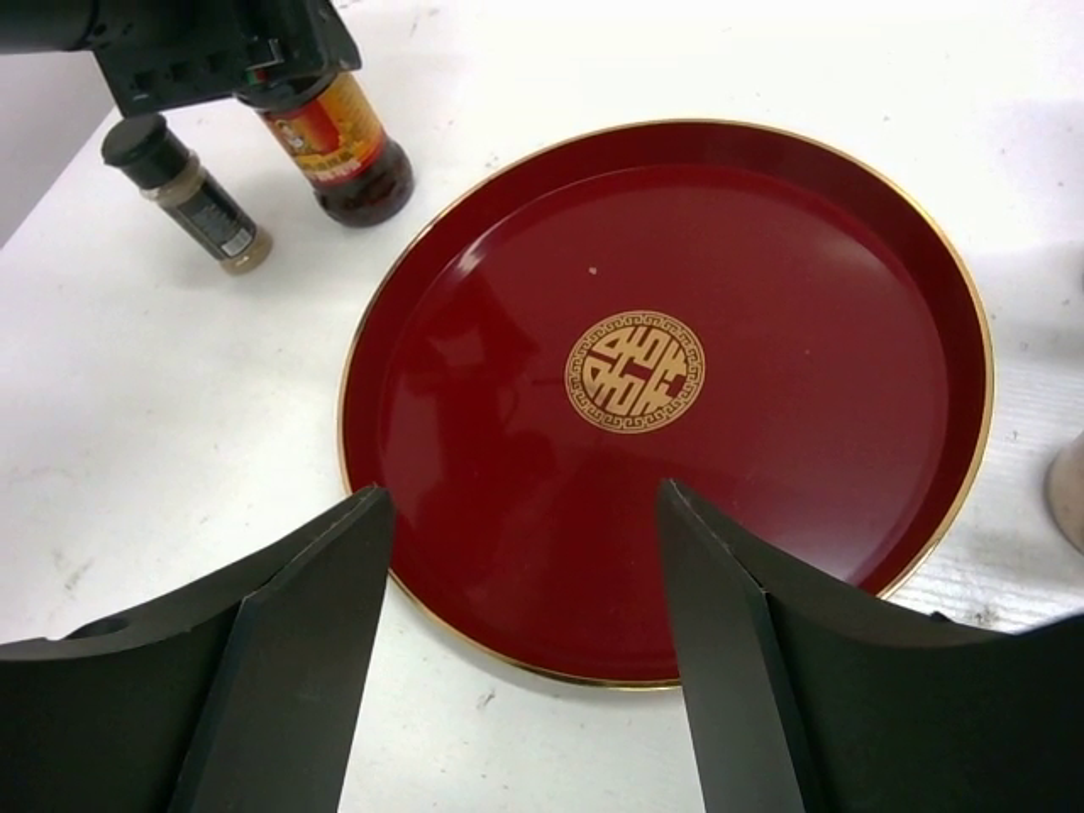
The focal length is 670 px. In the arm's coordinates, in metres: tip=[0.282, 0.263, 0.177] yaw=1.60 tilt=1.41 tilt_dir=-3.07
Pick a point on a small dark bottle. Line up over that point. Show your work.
Small dark bottle: at (322, 119)
Spot straight below the gripper: (635, 639)
Offset right in the image ~ -0.138 m
Offset up in the image ~ 0.267 m
Image right, in the arm's axes = (cos(yaw), sin(yaw)) = (cos(1.60), sin(1.60)) = (-0.029, 1.000)
Image up, in the arm's axes = (-sin(yaw), cos(yaw)) = (-1.000, -0.029)
Move = offset right * image right + offset up * image up = -0.138 * (-0.029, 1.000) + 0.267 * (-1.000, -0.029) = (-0.263, -0.146) m
New position = tip + move = (0.282, 0.263) + (-0.263, -0.146) = (0.019, 0.117) m
Length of the move = sqrt((-0.263)**2 + (-0.146)**2) = 0.301 m
Already lined up (within 0.02 m)? 0.301 >= 0.02, so no
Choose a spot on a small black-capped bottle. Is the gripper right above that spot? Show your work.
Small black-capped bottle: at (141, 144)
Spot straight below the gripper: (635, 639)
Offset right in the image ~ -0.240 m
Offset up in the image ~ 0.258 m
Image right, in the arm's axes = (cos(yaw), sin(yaw)) = (cos(1.60), sin(1.60)) = (-0.029, 1.000)
Image up, in the arm's axes = (-sin(yaw), cos(yaw)) = (-1.000, -0.029)
Move = offset right * image right + offset up * image up = -0.240 * (-0.029, 1.000) + 0.258 * (-1.000, -0.029) = (-0.251, -0.247) m
New position = tip + move = (0.282, 0.263) + (-0.251, -0.247) = (0.031, 0.016) m
Length of the move = sqrt((-0.251)**2 + (-0.247)**2) = 0.352 m
Lined up (within 0.02 m)? 0.352 >= 0.02, so no
